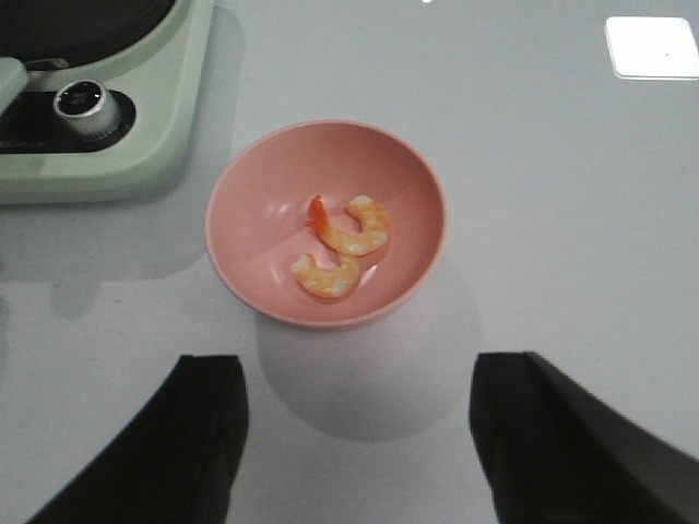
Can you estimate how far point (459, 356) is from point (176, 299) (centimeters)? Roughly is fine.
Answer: 18 centimetres.
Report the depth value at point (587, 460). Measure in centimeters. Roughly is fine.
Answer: 8 centimetres.
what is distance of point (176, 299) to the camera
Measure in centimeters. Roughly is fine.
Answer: 34 centimetres.
